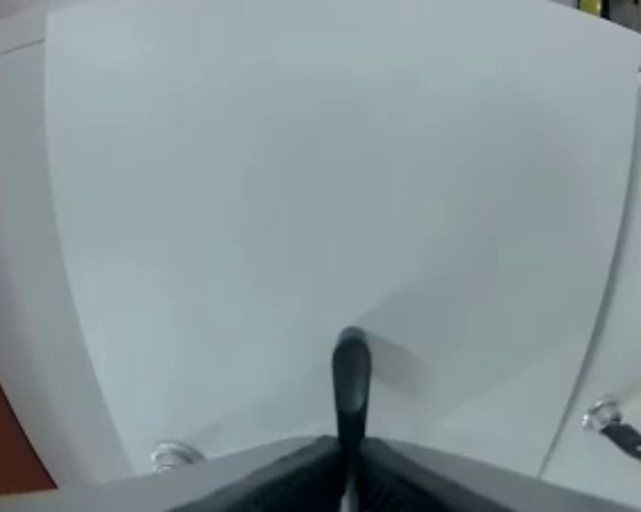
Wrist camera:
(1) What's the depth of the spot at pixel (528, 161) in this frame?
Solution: 0.090 m
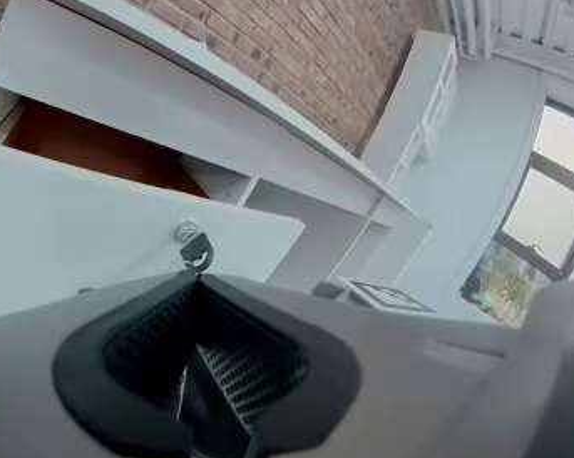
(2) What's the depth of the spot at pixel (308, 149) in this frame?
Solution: 0.399 m
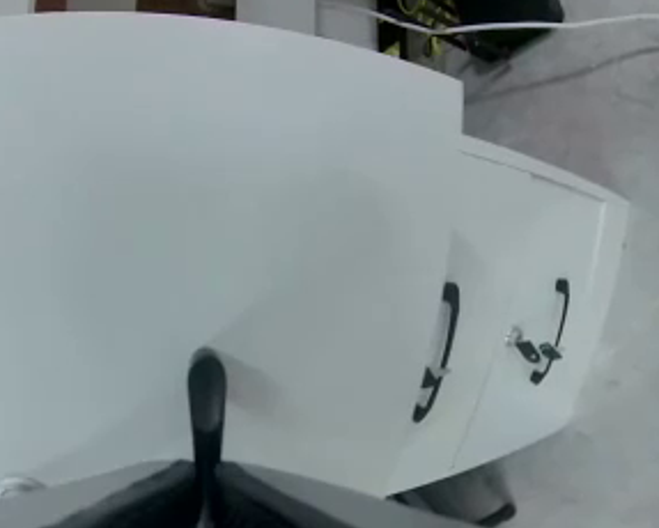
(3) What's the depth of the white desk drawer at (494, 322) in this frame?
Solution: 0.329 m
